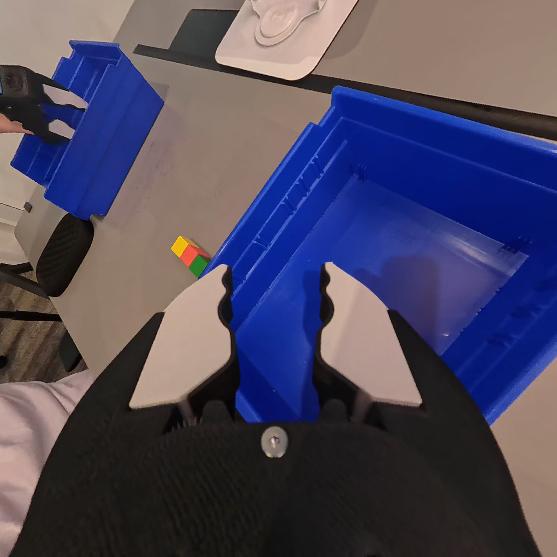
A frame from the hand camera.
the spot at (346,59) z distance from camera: 31.7 centimeters.
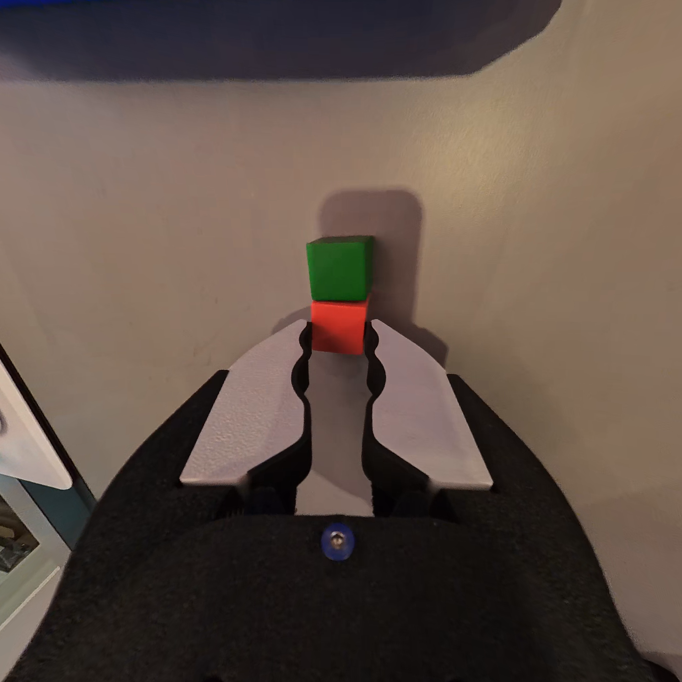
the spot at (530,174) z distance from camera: 11.5 centimeters.
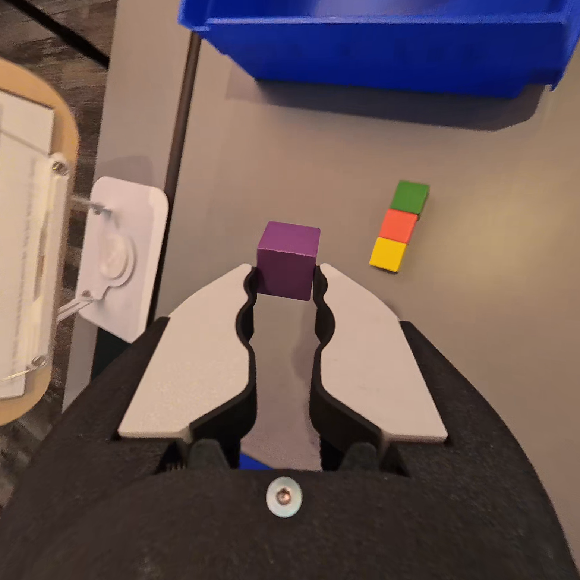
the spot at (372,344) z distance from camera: 8.6 centimeters.
